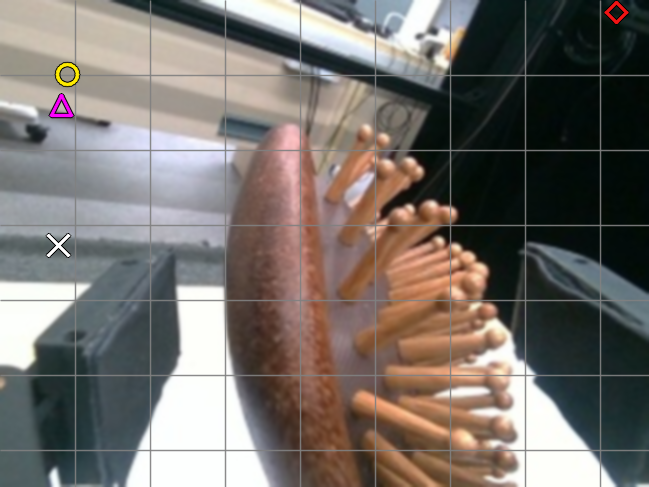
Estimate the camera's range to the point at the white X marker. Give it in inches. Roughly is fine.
49 inches.
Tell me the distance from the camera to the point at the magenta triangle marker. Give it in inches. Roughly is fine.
46 inches.
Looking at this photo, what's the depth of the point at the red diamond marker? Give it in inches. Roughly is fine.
45 inches.
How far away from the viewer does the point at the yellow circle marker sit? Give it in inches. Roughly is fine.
44 inches.
